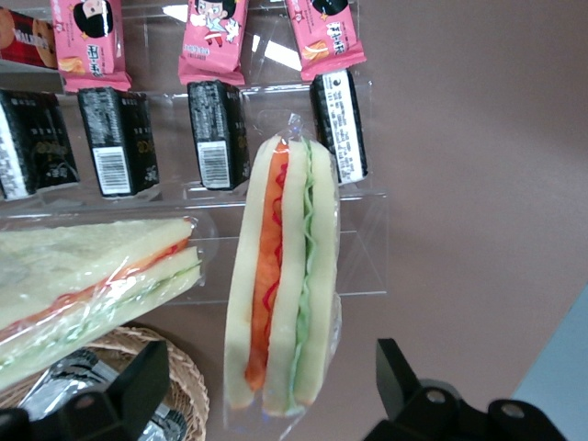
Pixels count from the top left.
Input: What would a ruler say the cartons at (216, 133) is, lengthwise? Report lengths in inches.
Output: Roughly 2.8in at its longest.
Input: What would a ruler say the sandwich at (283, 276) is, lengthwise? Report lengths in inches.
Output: Roughly 6.1in at its longest.
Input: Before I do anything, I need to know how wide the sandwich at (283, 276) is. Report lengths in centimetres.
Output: Roughly 5.4cm.
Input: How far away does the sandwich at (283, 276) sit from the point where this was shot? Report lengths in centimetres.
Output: That's 18.2cm.
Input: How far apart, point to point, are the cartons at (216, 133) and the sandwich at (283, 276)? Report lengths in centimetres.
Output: Roughly 11.3cm in a straight line.
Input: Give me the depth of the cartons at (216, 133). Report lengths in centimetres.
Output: Its depth is about 23.7cm.
